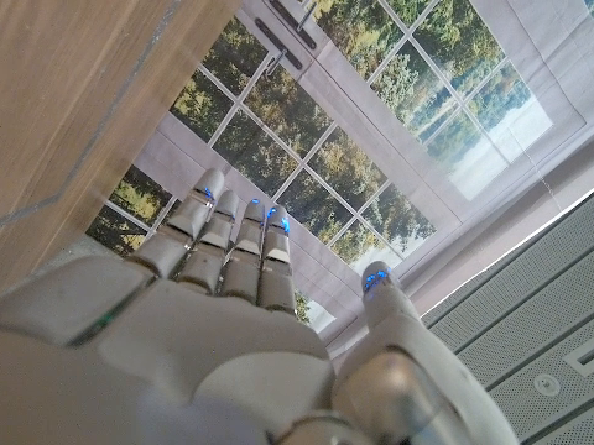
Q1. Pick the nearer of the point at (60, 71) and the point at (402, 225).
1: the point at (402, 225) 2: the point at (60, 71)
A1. 2

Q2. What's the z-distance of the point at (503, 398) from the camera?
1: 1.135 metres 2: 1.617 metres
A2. 1

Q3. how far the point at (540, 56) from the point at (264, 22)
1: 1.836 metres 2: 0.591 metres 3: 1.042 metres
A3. 2

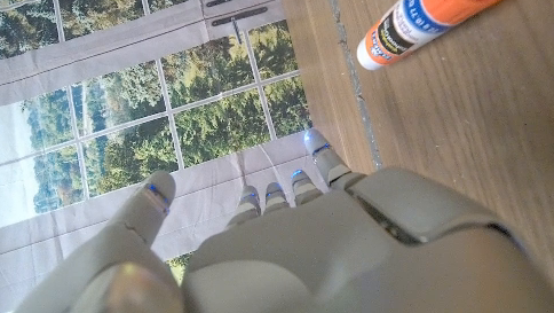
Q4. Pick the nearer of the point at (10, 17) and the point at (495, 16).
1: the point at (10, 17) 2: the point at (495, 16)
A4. 2

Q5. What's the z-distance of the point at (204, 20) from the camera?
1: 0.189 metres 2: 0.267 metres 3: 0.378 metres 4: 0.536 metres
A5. 4

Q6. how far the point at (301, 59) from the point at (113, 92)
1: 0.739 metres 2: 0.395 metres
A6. 2

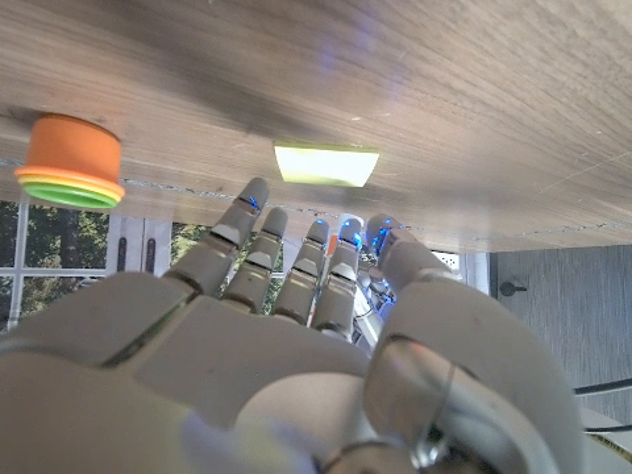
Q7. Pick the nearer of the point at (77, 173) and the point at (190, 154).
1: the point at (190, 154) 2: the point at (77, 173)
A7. 2

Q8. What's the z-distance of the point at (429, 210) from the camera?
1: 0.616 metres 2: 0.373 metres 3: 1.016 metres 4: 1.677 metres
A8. 2

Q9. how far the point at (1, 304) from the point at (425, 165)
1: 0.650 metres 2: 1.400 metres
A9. 1

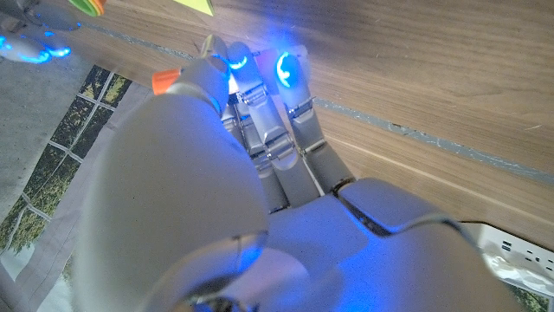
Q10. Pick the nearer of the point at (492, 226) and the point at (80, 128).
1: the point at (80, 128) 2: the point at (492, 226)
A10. 2

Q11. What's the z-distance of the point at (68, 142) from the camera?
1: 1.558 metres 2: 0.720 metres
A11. 2

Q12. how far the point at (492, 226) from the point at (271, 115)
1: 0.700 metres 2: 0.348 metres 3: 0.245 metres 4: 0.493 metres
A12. 4

